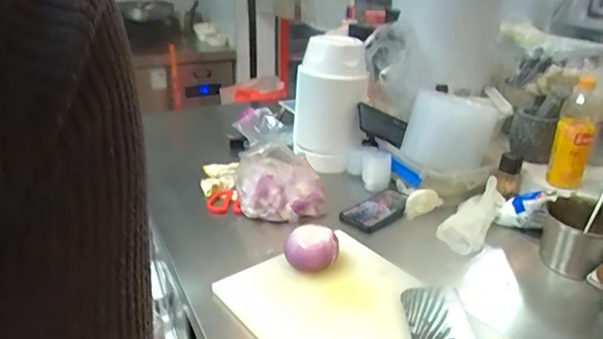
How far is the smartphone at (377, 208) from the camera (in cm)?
99.2
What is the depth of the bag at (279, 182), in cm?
101.1
